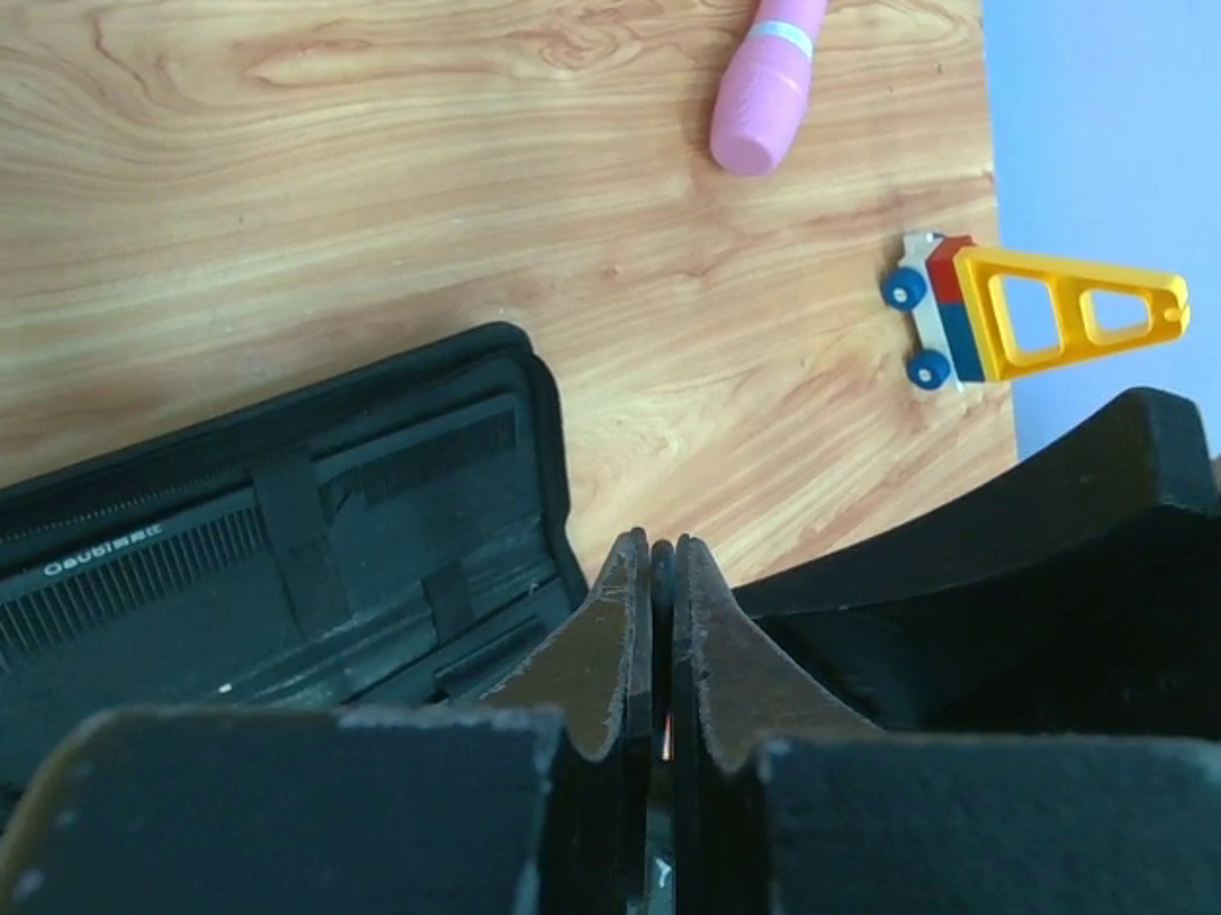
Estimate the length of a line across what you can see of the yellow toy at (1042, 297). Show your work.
True size ~ 16.3 cm
Edges: (907, 313), (1182, 281)
Size in pixels = sqrt((1182 - 907)**2 + (313 - 281)**2) = 277 px
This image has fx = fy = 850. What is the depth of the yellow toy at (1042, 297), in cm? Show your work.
Depth = focal length * true size / size in pixels = 850 * 16.3 / 277 = 50.0 cm
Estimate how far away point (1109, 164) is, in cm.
62.5
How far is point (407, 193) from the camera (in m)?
0.32
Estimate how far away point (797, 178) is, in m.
0.49
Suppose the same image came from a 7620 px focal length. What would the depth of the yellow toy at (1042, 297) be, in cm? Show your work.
Depth = focal length * true size / size in pixels = 7620 * 16.3 / 277 = 448.4 cm
